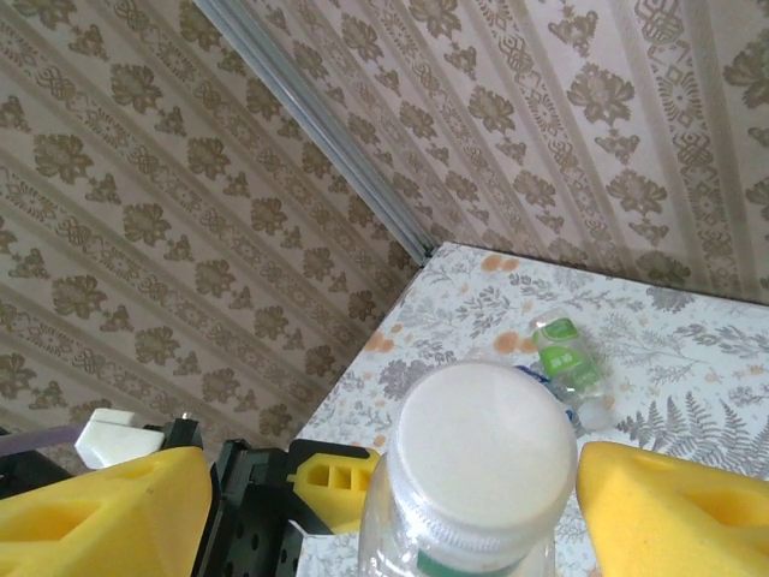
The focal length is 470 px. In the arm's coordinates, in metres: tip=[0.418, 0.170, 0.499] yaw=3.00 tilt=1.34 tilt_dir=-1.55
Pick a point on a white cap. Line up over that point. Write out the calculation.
White cap: at (487, 445)
Spot straight below the gripper: below the picture
Gap right in the picture ≈ 0.019 m
Gap up in the picture ≈ 0.000 m
Picture right, in the arm's axes = (cos(yaw), sin(yaw)) = (cos(3.00), sin(3.00)) = (-0.990, 0.141)
Picture up, in the arm's axes = (-sin(yaw), cos(yaw)) = (-0.141, -0.990)
Move = gap right × picture right + gap up × picture up = 0.019 × (-0.990, 0.141) + 0.000 × (-0.141, -0.990) = (-0.019, 0.003) m
Goal = tip + move = (0.418, 0.170) + (-0.019, 0.003) = (0.399, 0.173) m
Distance to move = √((-0.019)² + 0.003²) = 0.019 m
Lined up to begin with (within 0.02 m)? 0.019 < 0.02, so yes
